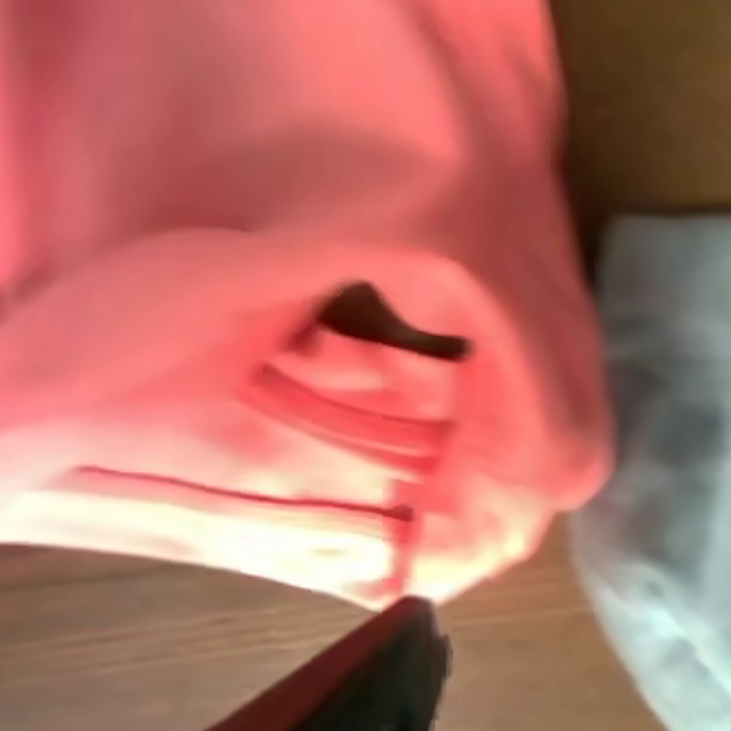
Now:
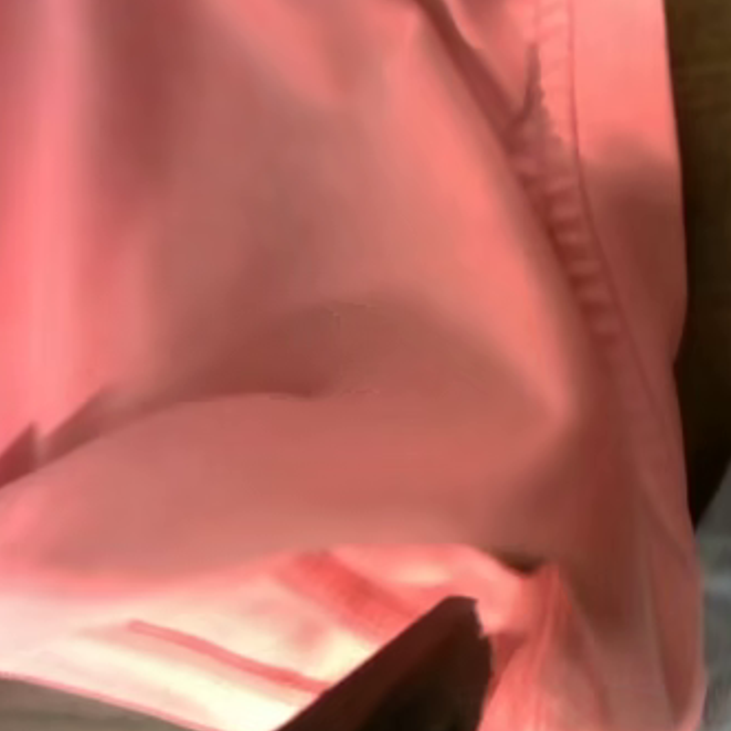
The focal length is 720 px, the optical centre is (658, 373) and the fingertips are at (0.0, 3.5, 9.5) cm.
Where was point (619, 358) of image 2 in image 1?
[508, 139]
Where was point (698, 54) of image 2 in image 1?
out of view
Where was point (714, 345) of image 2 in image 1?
[587, 141]
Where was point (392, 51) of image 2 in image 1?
out of view
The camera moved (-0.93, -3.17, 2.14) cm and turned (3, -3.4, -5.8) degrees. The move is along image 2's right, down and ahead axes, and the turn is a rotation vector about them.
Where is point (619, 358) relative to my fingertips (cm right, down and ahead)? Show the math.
Same point in image 1: (508, 139)
Lens distortion: small
Without the rotation = (508, 139) rotated by (-3, 3.4, 5.8) degrees = (576, 171)
Parallax in y = 171 - 358 = -187 px
Pixels from centre = 171 - 373 = -202 px
Depth = (focal length * move down - pixels from centre * move ahead) / parallax = (720 * (-3.17) - (-202) * 2.14) / (-187) = (-2282.4 - (-432.28)) / (-187) = -1850.12 / (-187) = 9.9 cm
Right of the camera = (x - centre x) * depth / focal length = (619 - 658) * 9.9 / 720 = -0.5 cm
Down from the camera = (y - centre y) * depth / focal length = (358 - 373) * 9.9 / 720 = -0.2 cm
Offset = (right, down, depth) - fingertips = (-0.5, -0.2, 9.9) - (0.0, 3.5, 9.5) = (-0.5, -3.7, 0.4) cm
If I closed now, would that point be between the fingertips? no
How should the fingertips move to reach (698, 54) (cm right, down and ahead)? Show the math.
Same point in image 1: out of view, so can't triangulate
Depth by eye ~ 10.6 cm
Right of the camera = (x - centre x) * depth / focal length = (698 - 658) * 10.6 / 720 = 0.6 cm
Down from the camera = (y - centre y) * depth / focal length = (54 - 373) * 10.6 / 720 = -4.7 cm
Offset = (right, down, depth) - fingertips = (0.6, -4.7, 10.6) - (0.0, 3.5, 9.5) = (0.6, -8.2, 1.1) cm
If I closed now, would that point be between the fingertips? no
